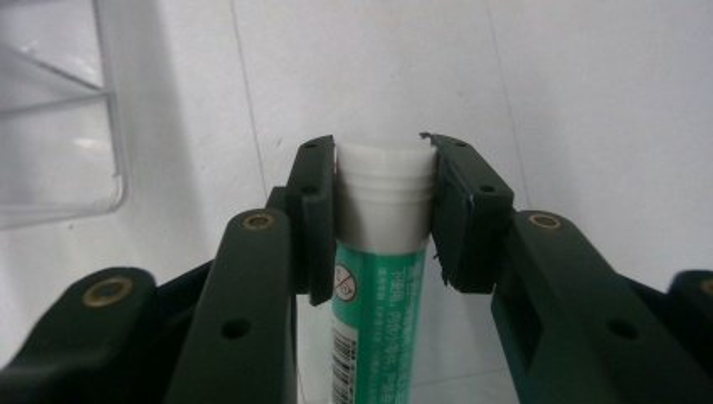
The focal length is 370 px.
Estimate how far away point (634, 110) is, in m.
0.127
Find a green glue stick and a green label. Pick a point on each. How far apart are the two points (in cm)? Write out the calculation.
Green glue stick: pixel (384, 170), depth ≈ 8.5 cm
Green label: pixel (377, 280), depth ≈ 9.4 cm
Gap in the image plane ≈ 2.7 cm
Depth gap = 9.4 - 8.5 = 0.9 cm
Total distance = sqrt(gap in the image plane^2 + depth gap^2) = sqrt(2.7^2 + 0.9^2) = 2.8 cm
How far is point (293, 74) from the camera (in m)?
0.135
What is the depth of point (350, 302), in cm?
9.8
